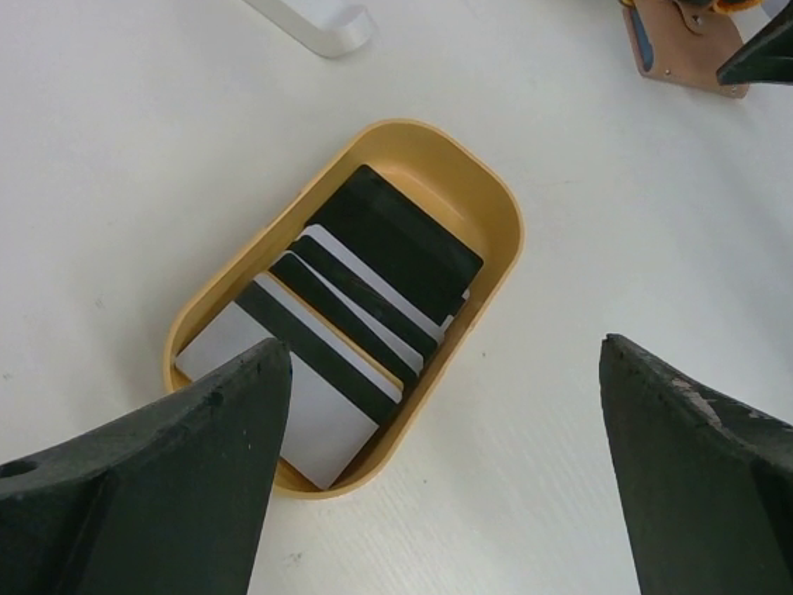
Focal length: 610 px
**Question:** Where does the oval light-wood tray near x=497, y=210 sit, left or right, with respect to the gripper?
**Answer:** right

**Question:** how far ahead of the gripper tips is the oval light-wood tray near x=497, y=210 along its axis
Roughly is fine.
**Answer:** 16cm

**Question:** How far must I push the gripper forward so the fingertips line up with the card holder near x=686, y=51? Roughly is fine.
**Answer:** 36cm

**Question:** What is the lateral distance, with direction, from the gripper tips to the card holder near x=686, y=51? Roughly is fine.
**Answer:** right 19cm

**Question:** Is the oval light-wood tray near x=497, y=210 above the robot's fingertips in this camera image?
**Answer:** yes

